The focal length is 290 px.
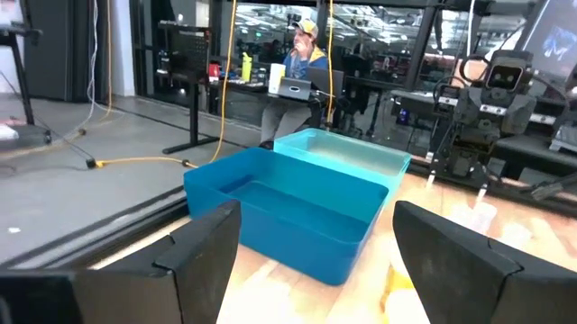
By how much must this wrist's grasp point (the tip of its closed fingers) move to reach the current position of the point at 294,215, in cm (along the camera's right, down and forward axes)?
(-0.5, 6.2, 35.6)

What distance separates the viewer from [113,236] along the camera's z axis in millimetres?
344

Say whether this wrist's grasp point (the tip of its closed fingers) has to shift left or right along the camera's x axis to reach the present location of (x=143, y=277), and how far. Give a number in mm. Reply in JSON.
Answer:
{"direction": "left", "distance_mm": 37}

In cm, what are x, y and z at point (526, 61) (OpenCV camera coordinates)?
(38.8, -17.0, 47.5)

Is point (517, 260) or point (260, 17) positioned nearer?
point (517, 260)

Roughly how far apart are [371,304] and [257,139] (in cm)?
324.4

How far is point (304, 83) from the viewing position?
6.930ft

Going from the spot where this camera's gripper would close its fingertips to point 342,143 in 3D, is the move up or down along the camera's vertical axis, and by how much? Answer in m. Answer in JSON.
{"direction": "up", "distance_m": 0.074}

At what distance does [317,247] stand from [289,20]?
3.613m

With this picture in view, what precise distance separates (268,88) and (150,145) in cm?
144.5

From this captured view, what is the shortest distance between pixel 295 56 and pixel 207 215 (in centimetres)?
250.4

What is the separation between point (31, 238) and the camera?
1464mm

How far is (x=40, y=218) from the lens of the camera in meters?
1.614

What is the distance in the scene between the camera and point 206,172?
435 mm

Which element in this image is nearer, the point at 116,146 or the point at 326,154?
the point at 326,154

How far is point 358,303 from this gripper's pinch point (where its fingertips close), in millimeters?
252

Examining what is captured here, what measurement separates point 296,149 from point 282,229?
0.859ft

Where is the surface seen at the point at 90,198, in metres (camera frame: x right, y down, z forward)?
(-1.289, 0.217, 1.860)

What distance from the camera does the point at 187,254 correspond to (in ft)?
0.220

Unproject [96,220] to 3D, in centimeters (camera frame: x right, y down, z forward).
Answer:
(-112.1, 31.8, 166.2)

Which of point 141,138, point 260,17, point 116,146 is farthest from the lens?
point 260,17

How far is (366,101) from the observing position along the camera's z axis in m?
3.332

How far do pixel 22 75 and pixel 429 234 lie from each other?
3.693 meters

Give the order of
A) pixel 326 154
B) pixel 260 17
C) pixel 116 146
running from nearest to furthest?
1. pixel 326 154
2. pixel 116 146
3. pixel 260 17

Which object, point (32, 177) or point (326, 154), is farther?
point (32, 177)

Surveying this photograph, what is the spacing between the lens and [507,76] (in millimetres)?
487

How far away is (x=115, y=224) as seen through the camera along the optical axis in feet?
1.208
